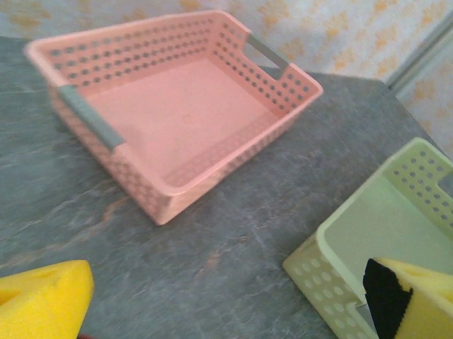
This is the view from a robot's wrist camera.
Input: Compare the grey strip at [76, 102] and the green basket at [397, 218]: which one is farther from the gripper's fingertips?
Options: the grey strip | the green basket
Output: the green basket
Input: Locate the green basket at [397, 218] first; is the pink basket at [163, 95] on its left or right side in the image?
Options: left | right
Output: left
Input: If we drive the gripper forward 20 centimetres, do the fingertips go past the point where they'd be even with the pink basket at [163, 95]?
Options: Yes | No
Output: No
